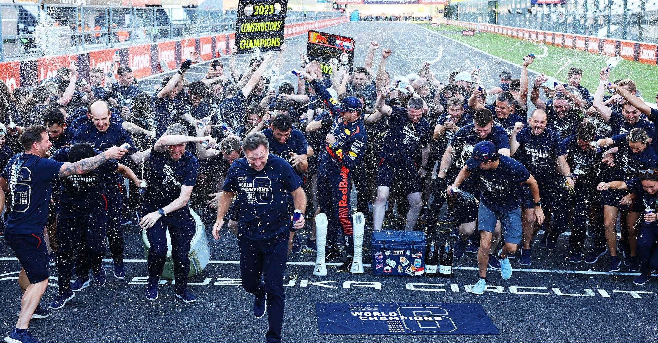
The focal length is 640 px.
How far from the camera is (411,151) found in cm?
889

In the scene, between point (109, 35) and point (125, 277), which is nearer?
point (125, 277)

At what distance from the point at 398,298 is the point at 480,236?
1519 mm

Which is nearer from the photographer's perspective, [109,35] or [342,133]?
[342,133]

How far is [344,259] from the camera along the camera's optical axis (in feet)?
27.9

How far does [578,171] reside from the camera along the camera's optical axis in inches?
336

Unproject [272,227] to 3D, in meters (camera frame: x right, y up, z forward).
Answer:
(-0.54, -0.54, 6.11)

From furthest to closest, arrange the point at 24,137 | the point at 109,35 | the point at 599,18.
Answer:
the point at 599,18 > the point at 109,35 > the point at 24,137

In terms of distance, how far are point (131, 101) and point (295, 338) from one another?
644 cm

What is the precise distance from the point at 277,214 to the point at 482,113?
3.16m

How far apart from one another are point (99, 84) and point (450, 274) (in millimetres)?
7125

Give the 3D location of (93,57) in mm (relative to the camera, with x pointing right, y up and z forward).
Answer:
(-6907, 3335, 18672)

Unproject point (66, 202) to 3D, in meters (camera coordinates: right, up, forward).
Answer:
(-2.86, -0.33, 6.93)

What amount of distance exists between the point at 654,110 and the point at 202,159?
6342 millimetres

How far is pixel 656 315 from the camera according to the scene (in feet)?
22.4

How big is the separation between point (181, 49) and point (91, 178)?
903 inches

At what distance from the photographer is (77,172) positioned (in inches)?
245

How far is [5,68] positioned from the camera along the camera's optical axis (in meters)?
13.2

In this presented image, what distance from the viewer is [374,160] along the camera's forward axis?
9.96m

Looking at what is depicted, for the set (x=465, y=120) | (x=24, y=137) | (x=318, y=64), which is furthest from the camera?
(x=318, y=64)

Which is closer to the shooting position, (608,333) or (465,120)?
(608,333)

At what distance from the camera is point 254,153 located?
19.6ft

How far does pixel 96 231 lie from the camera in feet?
23.3
